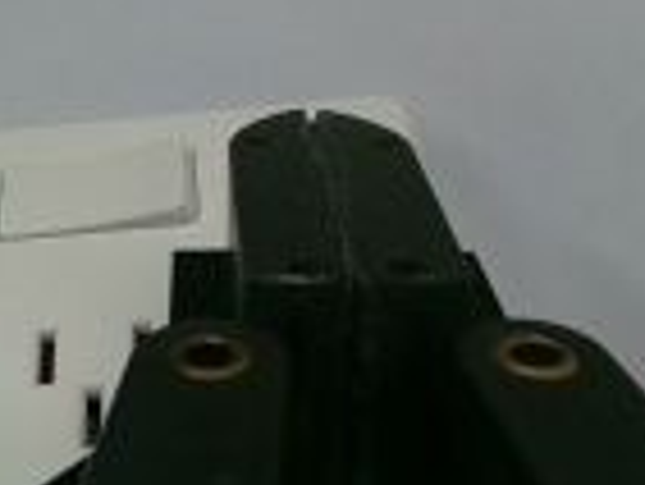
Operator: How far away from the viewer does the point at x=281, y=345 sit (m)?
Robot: approx. 0.077 meters
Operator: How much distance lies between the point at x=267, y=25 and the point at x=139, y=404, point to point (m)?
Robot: approx. 0.147 meters
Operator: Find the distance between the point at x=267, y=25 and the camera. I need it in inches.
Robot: approx. 8.0 inches
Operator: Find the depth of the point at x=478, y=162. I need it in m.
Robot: approx. 0.182 meters
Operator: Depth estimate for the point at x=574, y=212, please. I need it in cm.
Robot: approx. 17.5 centimeters
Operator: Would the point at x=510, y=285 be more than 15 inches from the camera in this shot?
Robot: nope
